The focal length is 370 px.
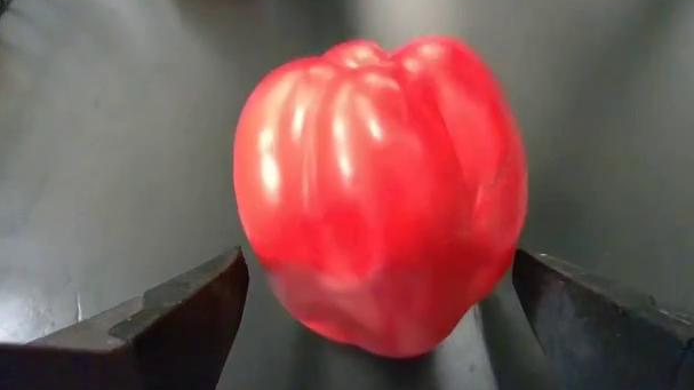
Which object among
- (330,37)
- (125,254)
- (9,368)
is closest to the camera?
(9,368)

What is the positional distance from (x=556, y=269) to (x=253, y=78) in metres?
0.152

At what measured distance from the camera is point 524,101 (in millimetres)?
154

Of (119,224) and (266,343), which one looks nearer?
(266,343)

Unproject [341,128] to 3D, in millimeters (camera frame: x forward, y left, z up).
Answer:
(72, 1, 13)

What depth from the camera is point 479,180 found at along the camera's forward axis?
77 millimetres

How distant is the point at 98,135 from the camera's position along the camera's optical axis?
17.8 cm

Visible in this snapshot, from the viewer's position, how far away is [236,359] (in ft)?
0.404

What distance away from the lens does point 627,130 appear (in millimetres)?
142

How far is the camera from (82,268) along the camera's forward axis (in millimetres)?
147

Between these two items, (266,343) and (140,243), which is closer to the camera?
(266,343)

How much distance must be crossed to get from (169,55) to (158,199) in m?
0.087

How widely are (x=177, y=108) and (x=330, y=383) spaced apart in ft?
0.464

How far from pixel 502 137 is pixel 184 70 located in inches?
6.63

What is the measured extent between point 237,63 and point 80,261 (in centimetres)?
11.3

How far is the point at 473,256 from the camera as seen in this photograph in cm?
7.9

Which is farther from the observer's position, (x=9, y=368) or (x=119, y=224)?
(x=119, y=224)

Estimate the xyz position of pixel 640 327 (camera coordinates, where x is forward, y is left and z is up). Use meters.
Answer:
(0.064, -0.052, -0.024)

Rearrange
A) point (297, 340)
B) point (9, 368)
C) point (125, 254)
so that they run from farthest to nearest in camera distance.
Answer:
1. point (125, 254)
2. point (297, 340)
3. point (9, 368)

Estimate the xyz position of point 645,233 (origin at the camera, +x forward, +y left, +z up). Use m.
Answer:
(0.124, -0.102, -0.013)

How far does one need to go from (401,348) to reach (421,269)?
26 mm

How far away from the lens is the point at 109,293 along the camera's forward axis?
0.460 feet

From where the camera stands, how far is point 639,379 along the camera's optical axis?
65 mm
